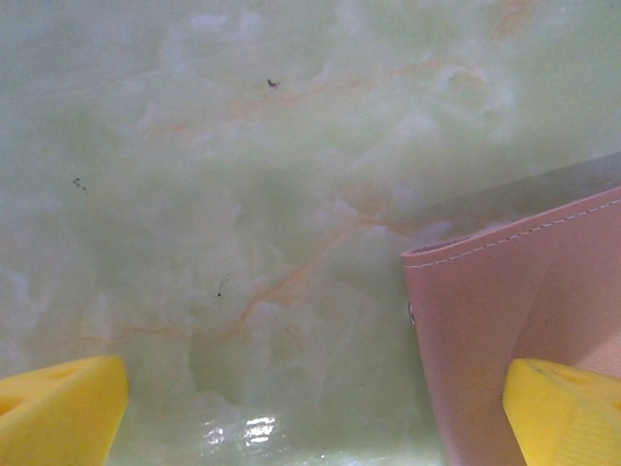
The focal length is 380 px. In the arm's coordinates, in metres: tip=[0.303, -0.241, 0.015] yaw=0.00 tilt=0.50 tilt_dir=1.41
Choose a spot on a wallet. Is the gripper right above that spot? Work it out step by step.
Wallet: at (527, 286)
Going straight down, the gripper lands at: (313, 348)
Gap right in the image ≈ 0.050 m
Gap up in the image ≈ 0.017 m
Image right, in the arm's axes = (cos(yaw), sin(yaw)) = (cos(0.00), sin(0.00)) = (1.000, 0.000)
Image up, in the arm's axes = (-sin(yaw), cos(yaw)) = (0.000, 1.000)
Move = gap right * image right + gap up * image up = 0.050 * (1.000, 0.000) + 0.017 * (0.000, 1.000) = (0.050, 0.017) m
New position = tip + move = (0.303, -0.241) + (0.050, 0.017) = (0.353, -0.224) m
Distance to move = sqrt(0.050^2 + 0.017^2) = 0.053 m
Lined up (within 0.02 m)? 0.053 >= 0.02, so no
